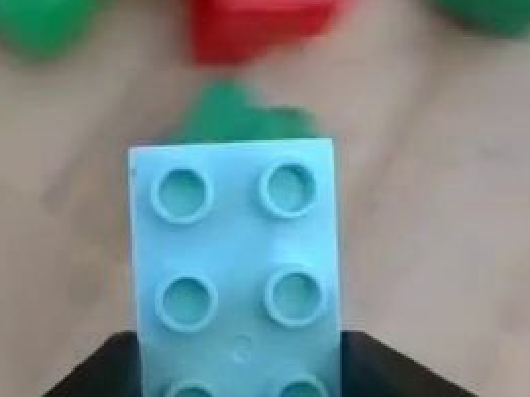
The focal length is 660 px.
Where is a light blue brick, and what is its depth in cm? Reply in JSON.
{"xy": [231, 200], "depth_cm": 10.1}
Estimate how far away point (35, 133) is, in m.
0.175
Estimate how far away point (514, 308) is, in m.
0.180
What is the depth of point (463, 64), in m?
0.188
